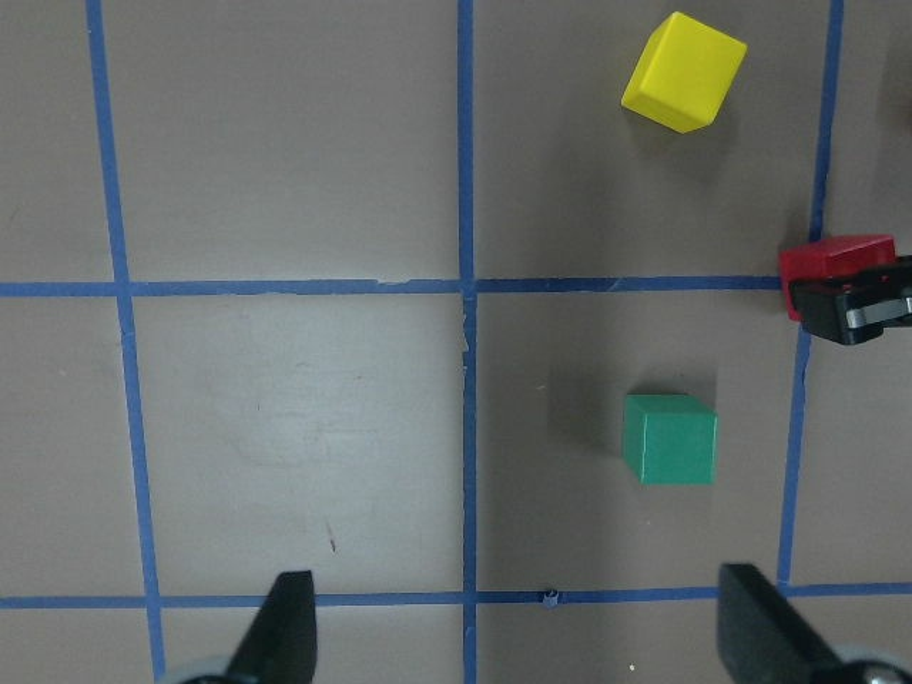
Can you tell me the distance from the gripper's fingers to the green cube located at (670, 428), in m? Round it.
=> 0.30 m
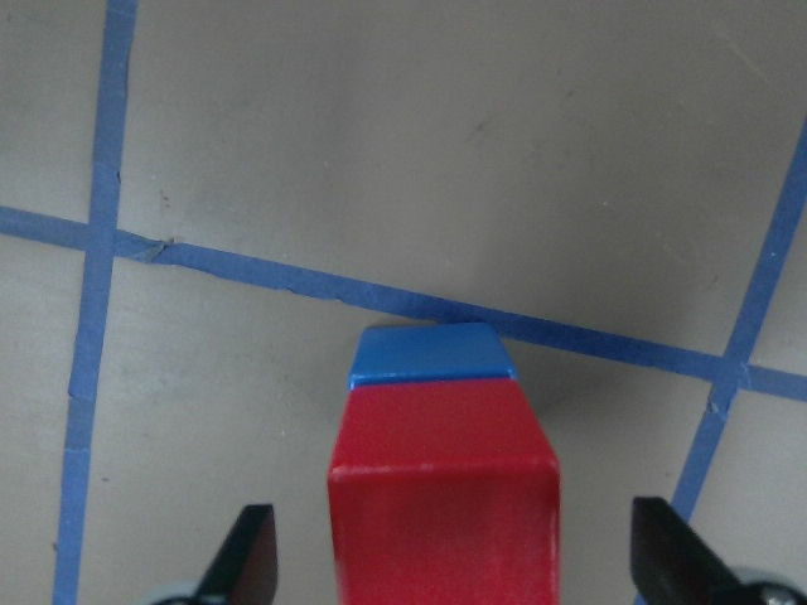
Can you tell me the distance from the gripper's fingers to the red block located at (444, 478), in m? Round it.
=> 0.04 m
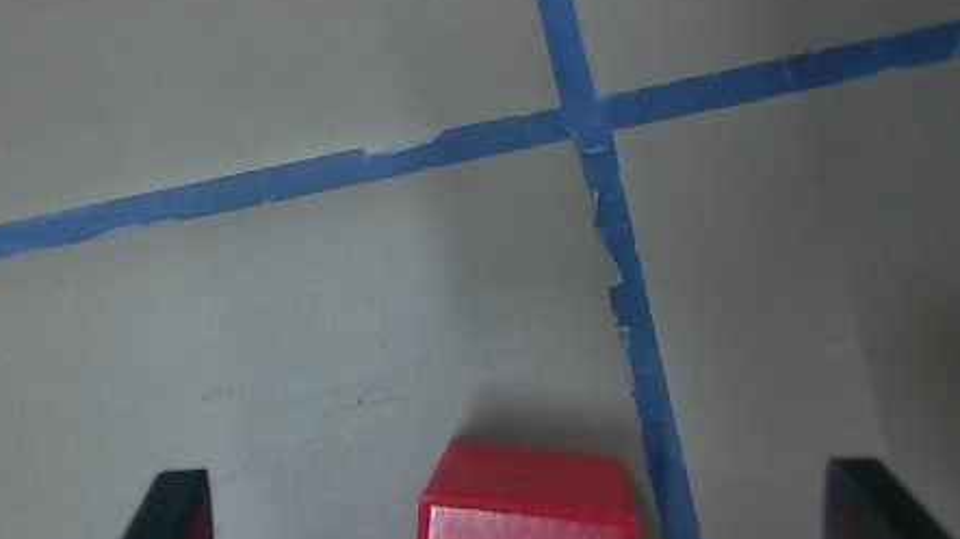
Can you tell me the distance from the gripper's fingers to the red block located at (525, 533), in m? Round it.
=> 0.07 m
